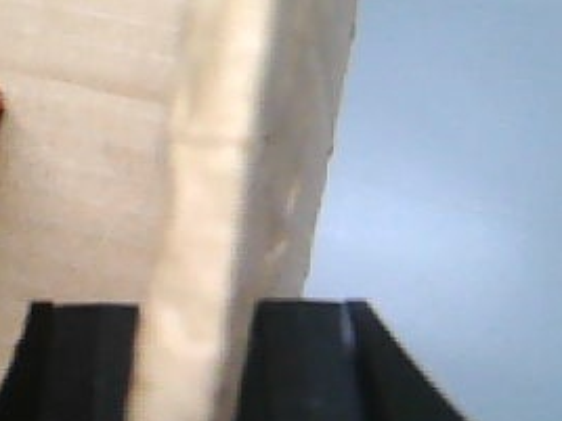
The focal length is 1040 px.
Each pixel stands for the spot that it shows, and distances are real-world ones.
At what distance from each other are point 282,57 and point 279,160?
0.048 feet

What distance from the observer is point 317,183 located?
0.634 ft

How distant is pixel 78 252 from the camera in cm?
25.5

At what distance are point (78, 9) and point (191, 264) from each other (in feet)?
0.573

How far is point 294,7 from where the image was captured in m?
0.109

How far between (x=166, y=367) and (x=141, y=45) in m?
0.170

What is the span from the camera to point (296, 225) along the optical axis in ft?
0.484

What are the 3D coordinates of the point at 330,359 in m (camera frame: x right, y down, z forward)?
(0.005, 0.014, 0.102)

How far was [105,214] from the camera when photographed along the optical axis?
0.254 metres

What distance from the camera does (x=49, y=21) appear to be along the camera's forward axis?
258 millimetres

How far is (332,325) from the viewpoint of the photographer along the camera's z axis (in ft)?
0.348

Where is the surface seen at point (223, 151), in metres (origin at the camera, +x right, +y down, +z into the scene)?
(-0.005, -0.005, 0.097)

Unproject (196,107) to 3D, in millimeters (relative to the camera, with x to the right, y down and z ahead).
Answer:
(-8, -10, 97)

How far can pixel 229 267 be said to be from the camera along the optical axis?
3.88 inches

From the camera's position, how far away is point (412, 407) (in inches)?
3.81
